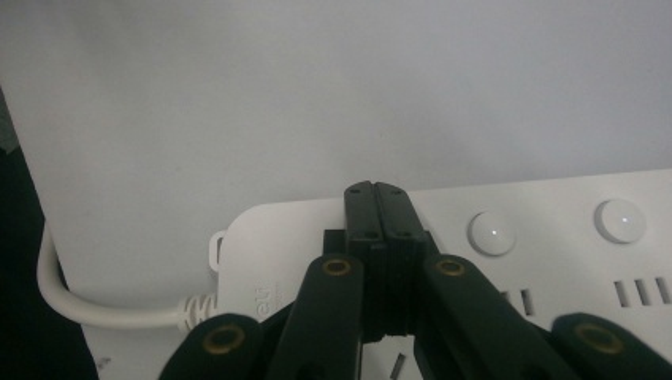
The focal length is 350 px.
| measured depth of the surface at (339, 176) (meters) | 0.151 |
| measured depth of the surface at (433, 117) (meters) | 0.159 |
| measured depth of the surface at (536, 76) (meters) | 0.166 |
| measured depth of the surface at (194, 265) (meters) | 0.140 |
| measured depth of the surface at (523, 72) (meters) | 0.167 |
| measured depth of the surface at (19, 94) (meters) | 0.164 |
